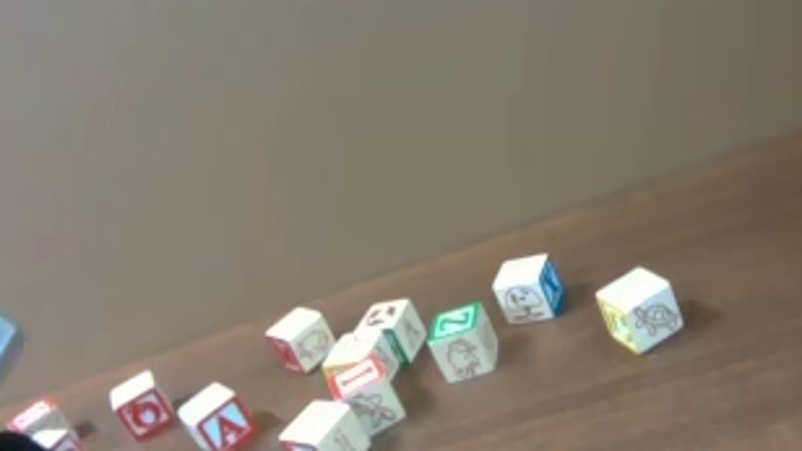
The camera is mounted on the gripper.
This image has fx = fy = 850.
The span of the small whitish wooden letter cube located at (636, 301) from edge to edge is 3.8 cm.
